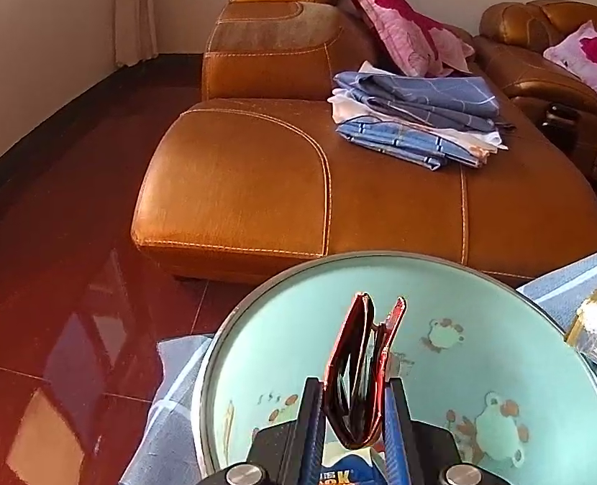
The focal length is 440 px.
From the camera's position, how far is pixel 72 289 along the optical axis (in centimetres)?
105.6

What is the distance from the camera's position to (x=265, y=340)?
24.5 centimetres

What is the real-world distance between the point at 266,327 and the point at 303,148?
653 millimetres

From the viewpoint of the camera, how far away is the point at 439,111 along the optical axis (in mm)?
893

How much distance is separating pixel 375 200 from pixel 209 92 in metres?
0.57

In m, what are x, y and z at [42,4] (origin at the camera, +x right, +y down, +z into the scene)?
(-1.094, -1.009, 1.436)

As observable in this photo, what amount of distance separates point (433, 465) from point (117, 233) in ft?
4.31

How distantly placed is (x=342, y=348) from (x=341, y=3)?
4.590 ft

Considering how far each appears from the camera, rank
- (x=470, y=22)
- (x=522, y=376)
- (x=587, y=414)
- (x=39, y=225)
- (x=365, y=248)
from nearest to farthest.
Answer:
(x=587, y=414)
(x=522, y=376)
(x=365, y=248)
(x=39, y=225)
(x=470, y=22)

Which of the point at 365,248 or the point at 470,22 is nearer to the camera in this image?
the point at 365,248

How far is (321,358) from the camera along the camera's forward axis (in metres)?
0.30

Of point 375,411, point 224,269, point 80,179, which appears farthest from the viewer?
point 80,179

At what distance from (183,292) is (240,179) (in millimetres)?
393

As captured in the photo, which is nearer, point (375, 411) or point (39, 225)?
point (375, 411)

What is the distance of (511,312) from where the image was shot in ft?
0.83

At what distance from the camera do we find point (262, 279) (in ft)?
2.72

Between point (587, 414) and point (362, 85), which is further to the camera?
point (362, 85)

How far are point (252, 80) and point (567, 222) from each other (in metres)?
0.80

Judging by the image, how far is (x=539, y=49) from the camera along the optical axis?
1.83 metres

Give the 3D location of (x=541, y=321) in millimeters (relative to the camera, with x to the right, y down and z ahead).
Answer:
(147, 46, 237)

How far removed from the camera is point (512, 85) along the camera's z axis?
5.079ft

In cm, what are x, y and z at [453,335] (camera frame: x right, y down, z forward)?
(10.6, 6.3, 28.8)

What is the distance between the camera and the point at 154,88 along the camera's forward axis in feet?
7.59
